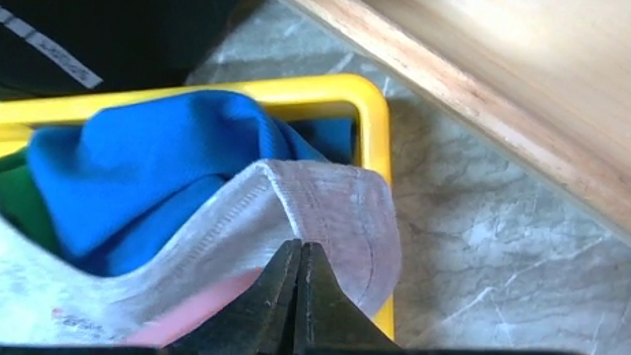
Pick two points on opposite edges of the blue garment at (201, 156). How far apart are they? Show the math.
Real span ≈ 10.9 cm
Edge pixels: (49, 213), (287, 124)
Apparent span = sqrt((287 - 49)^2 + (213 - 124)^2) = 254 px
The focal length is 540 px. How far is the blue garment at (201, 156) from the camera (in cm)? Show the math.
Distance from the camera = focal length * real span / apparent span = 540 * 10.9 / 254 = 23.2 cm
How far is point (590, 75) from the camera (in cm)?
26.4
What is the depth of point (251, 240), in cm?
20.2
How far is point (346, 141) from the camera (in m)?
0.270
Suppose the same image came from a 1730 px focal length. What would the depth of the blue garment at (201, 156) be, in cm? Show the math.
Distance from the camera = focal length * real span / apparent span = 1730 * 10.9 / 254 = 74.2 cm
